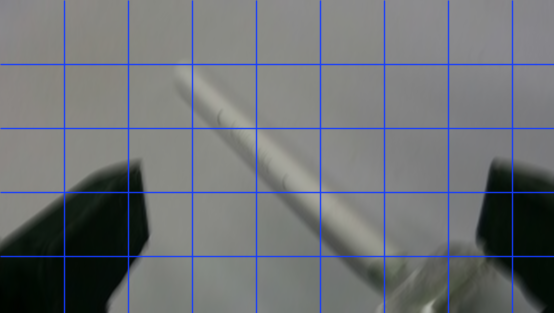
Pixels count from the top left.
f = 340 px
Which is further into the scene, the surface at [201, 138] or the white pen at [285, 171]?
surface at [201, 138]
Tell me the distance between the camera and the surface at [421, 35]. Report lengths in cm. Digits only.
17.6
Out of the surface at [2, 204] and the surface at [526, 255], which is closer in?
surface at [526, 255]
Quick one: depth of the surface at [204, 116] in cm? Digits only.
17.6
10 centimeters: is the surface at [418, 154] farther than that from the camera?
yes
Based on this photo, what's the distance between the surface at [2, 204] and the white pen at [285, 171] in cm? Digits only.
14.5
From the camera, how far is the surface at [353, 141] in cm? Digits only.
15.0
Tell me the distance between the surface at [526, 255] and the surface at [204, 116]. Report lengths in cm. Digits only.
14.3
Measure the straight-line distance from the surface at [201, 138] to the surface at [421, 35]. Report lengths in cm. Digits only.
12.4
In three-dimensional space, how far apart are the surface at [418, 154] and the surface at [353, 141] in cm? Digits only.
2.7
